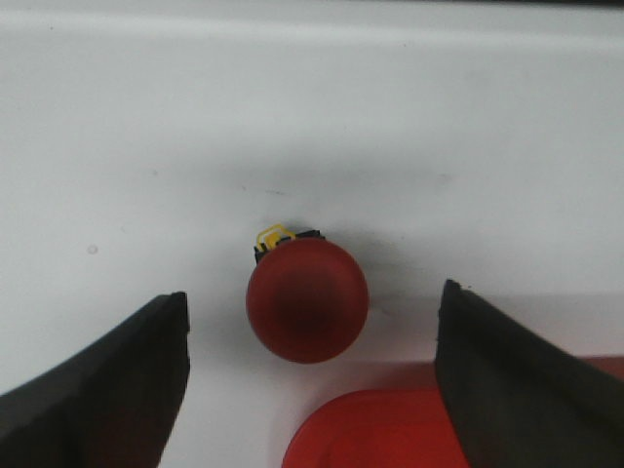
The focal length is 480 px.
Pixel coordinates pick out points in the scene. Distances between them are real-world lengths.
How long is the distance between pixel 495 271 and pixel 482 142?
64 mm

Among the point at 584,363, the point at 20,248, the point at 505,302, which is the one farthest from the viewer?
the point at 505,302

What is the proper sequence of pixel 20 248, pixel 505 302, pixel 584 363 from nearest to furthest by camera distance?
1. pixel 584 363
2. pixel 20 248
3. pixel 505 302

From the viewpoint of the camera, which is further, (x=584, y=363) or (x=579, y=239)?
(x=579, y=239)

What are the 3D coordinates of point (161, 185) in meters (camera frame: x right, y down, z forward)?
(-0.070, -0.012, 0.220)

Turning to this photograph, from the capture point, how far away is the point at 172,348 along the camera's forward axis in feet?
0.34

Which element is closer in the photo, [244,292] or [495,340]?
[495,340]

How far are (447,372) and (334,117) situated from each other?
0.485ft

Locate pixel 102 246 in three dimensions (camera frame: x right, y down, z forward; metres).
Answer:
(-0.095, 0.015, 0.217)

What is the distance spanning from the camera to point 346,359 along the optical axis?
224 mm

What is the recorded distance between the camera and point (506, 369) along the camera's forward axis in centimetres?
8.4

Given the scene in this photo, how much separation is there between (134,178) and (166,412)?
0.14 metres

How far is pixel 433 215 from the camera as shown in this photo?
0.23m

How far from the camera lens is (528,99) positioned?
9.45 inches

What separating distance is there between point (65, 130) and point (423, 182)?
16.8 centimetres

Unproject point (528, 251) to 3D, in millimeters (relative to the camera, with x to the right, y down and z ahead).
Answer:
(106, 19, 237)

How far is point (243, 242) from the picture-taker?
223 mm

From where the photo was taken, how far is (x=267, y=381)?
221mm

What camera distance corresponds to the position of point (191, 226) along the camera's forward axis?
0.726ft

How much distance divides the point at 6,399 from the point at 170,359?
0.04 metres

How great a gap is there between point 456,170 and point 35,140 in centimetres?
19.6

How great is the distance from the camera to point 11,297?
21.3cm
